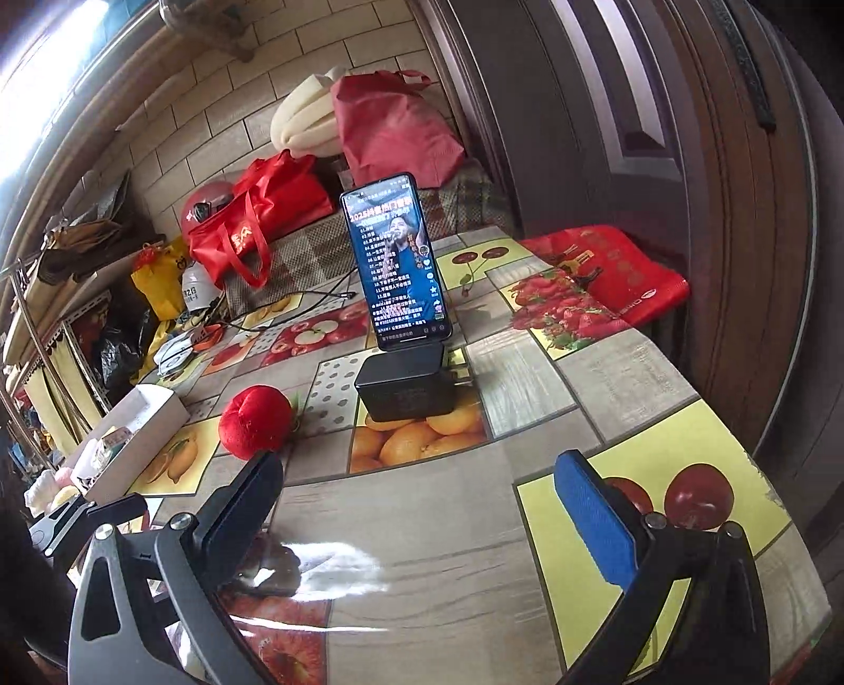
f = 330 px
- measured depth of the box at 156,427: 11.8 inches
- far object the phone vs the black charger cube: the phone
- the red plush apple at 256,422 distance from viewpoint: 8.6 inches
- the black charger cube physical width: 2.6 inches
